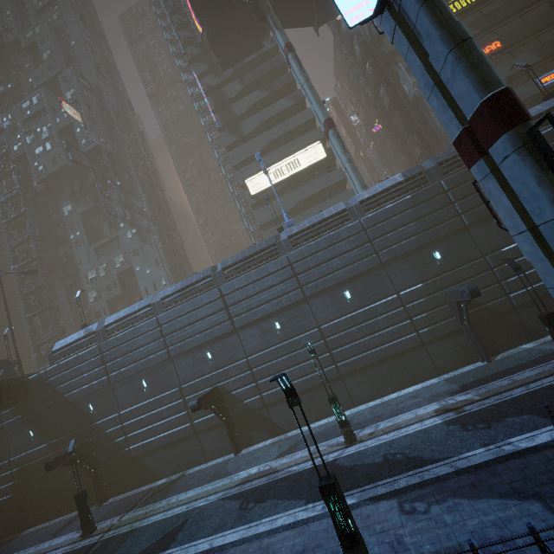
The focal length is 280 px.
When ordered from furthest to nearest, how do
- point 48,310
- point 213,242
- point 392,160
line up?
point 213,242
point 392,160
point 48,310

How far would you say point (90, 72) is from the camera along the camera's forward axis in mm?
46719

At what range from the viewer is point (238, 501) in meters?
13.7

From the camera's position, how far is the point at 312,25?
110ft

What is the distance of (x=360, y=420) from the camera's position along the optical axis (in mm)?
16844

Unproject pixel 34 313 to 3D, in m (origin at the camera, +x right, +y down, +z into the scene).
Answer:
(-35.36, 5.36, 40.34)

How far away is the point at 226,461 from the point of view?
1948 cm

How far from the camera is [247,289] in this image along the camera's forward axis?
21625mm

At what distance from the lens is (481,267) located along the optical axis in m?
18.3

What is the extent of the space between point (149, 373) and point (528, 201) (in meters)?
25.2

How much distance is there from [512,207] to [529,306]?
45.5 ft

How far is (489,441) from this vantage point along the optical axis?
1032 cm

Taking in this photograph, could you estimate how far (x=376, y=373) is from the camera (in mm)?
19203

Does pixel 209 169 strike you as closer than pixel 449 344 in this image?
No

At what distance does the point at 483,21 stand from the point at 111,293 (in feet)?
184

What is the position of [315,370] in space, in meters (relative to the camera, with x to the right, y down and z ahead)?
(2.77, 6.68, 19.89)

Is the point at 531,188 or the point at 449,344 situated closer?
the point at 531,188

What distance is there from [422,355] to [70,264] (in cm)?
5022

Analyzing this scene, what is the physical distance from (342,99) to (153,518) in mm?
65218

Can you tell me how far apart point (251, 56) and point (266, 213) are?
2197 centimetres

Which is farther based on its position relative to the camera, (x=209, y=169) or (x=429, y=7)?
(x=209, y=169)

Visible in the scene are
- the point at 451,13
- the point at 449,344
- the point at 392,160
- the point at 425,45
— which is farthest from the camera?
the point at 392,160

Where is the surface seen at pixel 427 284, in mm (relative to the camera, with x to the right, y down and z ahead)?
(10268, 503, 18938)
